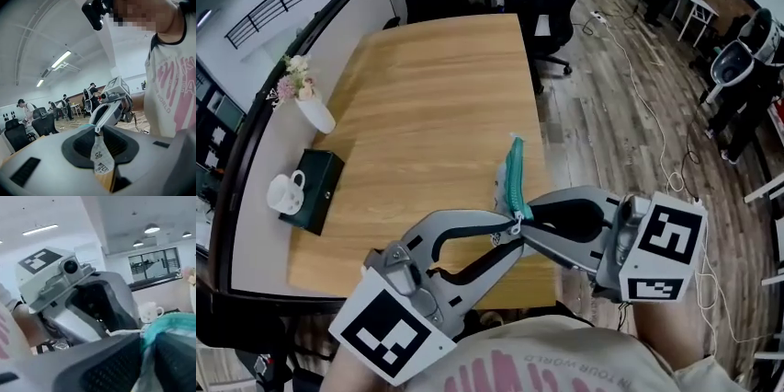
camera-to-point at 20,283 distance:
0.18 m
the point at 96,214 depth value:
2.23 m
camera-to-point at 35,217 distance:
4.44 m
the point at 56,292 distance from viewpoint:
0.19 m
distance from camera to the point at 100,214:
2.24 m
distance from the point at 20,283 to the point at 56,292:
0.05 m
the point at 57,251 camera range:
0.21 m
